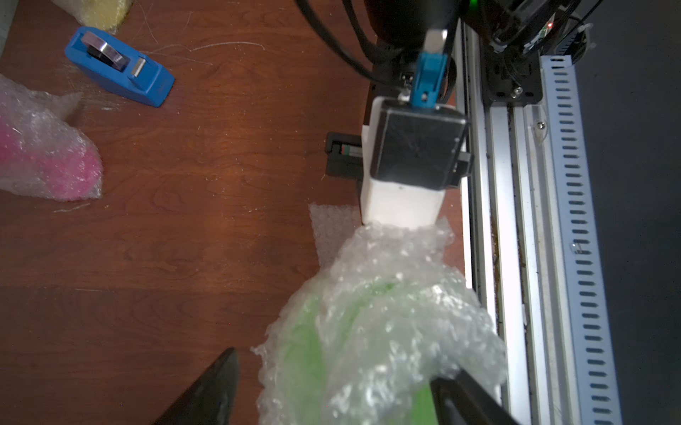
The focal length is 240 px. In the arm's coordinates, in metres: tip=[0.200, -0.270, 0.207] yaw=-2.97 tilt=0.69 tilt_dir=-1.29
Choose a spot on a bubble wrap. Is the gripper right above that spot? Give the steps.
Bubble wrap: at (69, 170)
Going straight down, the gripper lands at: (350, 300)
Error right in the picture ~ -0.353 m
Error up in the picture ~ 0.152 m
Picture right, in the arm's axes = (cos(yaw), sin(yaw)) = (cos(-2.97), sin(-2.97)) = (-0.985, -0.171)
Picture up, in the arm's axes = (-sin(yaw), cos(yaw)) = (0.171, -0.985)
Move = error right * picture right + error up * picture up = -0.353 * (-0.985, -0.171) + 0.152 * (0.171, -0.985) = (0.374, -0.089) m
New position = tip + move = (0.200, -0.270) + (0.374, -0.089) = (0.574, -0.359) m
Length of the move = sqrt(0.374**2 + (-0.089)**2) = 0.384 m
Lined up (within 0.02 m)? 0.384 >= 0.02, so no
